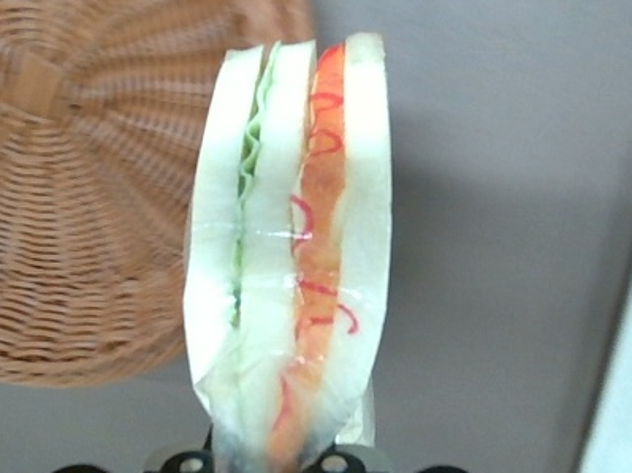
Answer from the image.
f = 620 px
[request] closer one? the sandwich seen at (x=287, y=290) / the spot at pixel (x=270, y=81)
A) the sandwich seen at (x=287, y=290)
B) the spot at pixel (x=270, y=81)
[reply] A)
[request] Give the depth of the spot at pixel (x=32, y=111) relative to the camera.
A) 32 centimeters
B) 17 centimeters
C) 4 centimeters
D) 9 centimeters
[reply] A)
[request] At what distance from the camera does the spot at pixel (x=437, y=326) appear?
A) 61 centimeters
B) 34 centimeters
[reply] B)
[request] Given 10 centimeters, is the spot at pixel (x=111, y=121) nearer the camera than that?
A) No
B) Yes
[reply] A)
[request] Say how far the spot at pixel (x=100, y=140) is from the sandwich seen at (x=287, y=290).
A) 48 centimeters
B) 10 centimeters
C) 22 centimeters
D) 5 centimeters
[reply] C)
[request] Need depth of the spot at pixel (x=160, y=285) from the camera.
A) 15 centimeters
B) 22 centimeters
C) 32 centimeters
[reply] C)
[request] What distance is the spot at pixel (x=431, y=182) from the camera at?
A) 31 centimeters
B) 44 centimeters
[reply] A)
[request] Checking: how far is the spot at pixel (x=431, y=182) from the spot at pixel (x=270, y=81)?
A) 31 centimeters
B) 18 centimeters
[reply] B)
